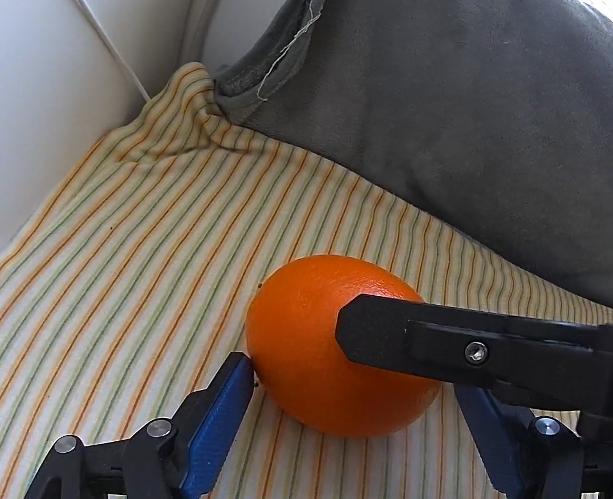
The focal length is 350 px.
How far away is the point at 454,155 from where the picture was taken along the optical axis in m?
0.207

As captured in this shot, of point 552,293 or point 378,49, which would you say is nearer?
point 378,49

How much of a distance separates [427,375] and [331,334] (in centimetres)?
3.4

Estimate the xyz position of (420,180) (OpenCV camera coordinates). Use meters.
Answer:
(0.077, -0.048, 0.229)

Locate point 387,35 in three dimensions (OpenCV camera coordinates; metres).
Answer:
(0.042, -0.125, 0.172)

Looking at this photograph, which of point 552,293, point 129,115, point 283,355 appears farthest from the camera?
point 552,293

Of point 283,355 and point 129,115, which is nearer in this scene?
point 283,355

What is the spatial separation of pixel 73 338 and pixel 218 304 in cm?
6.6

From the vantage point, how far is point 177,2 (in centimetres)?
17.4

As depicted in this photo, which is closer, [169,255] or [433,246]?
[169,255]

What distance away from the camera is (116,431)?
9.8cm

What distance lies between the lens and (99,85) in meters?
0.153

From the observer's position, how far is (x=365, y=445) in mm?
124

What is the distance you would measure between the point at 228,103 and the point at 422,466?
0.212 meters

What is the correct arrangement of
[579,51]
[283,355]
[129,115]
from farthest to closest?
[129,115] → [579,51] → [283,355]

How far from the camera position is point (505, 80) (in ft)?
0.538

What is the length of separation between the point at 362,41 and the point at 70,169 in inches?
7.12

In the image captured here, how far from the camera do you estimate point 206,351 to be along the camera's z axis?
133 millimetres

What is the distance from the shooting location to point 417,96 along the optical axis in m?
0.192

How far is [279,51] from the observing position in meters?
0.163

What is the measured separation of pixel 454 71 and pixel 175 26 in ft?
0.596

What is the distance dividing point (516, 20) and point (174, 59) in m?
0.221

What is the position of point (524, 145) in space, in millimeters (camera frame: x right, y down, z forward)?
(134, -68, 181)
